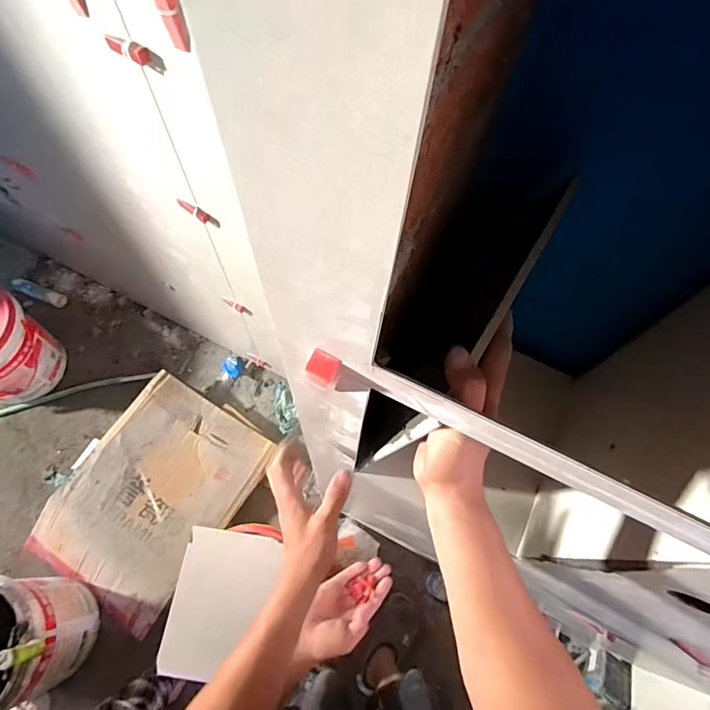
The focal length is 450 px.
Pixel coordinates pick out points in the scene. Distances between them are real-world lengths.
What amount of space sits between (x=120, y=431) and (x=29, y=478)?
1.061 ft

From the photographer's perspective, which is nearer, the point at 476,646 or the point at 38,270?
the point at 476,646

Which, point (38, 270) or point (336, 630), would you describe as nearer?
point (336, 630)

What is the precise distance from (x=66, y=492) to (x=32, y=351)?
1.488 ft

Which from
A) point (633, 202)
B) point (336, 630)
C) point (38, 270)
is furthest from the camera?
point (38, 270)

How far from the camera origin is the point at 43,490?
141.1 centimetres

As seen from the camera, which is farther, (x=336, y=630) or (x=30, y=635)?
(x=30, y=635)

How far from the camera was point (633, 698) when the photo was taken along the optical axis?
1.06 m

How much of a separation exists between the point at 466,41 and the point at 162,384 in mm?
1470

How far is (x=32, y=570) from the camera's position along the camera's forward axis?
1.27 metres

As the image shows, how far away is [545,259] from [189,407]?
49.18 inches

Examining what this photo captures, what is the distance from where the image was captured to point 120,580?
1.28m

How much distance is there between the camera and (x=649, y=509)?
0.903 ft

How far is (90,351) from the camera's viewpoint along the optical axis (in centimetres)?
159.9

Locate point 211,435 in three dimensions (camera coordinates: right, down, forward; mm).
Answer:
(-472, 266, 1461)

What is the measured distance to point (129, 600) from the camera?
126.7 centimetres

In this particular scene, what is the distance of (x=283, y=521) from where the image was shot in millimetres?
496

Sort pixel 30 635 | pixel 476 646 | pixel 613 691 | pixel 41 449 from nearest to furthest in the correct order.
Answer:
pixel 476 646 → pixel 30 635 → pixel 613 691 → pixel 41 449

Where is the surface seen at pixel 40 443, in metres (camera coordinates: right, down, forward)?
(-1.034, 0.290, 1.462)

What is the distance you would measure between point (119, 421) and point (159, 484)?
24.0cm

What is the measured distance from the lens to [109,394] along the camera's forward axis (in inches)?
61.20

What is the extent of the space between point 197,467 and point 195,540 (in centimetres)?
38.9

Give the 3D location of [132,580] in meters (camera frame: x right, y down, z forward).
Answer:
(-0.642, 0.649, 1.283)
